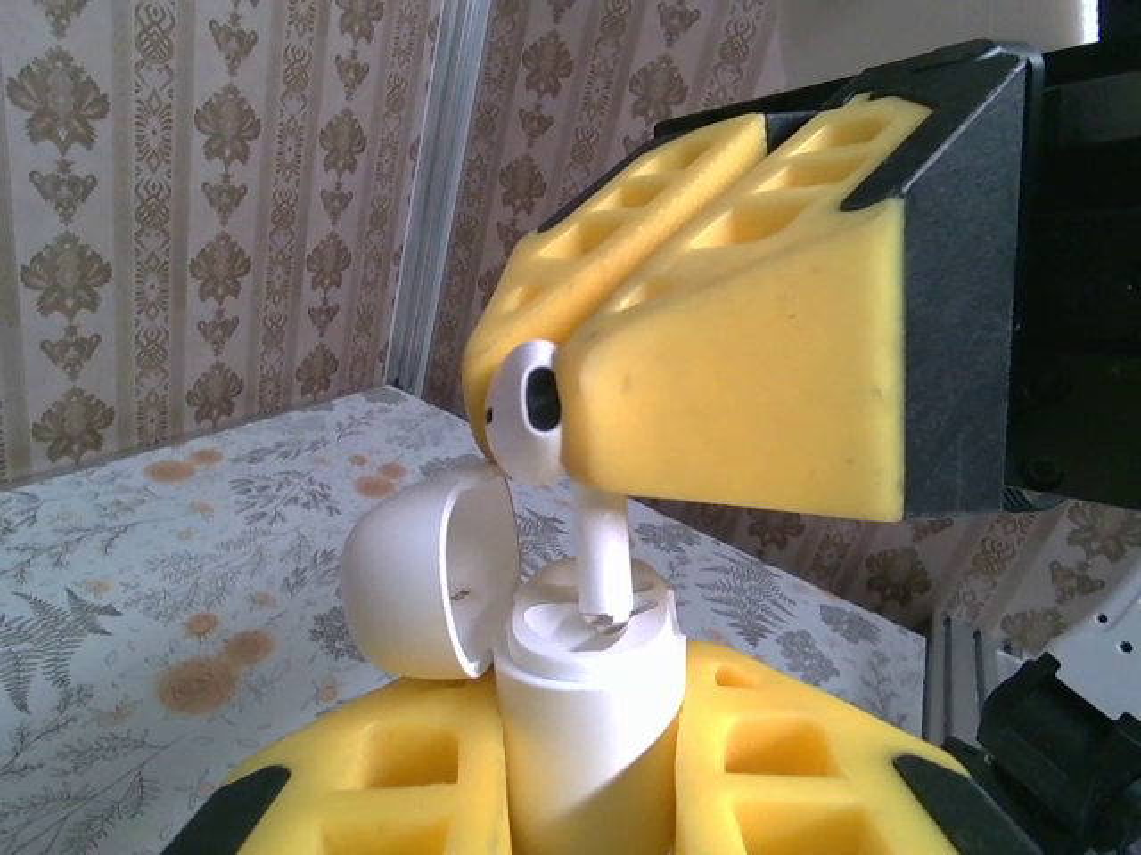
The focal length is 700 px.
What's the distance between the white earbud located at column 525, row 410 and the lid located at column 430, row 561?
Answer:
18 millimetres.
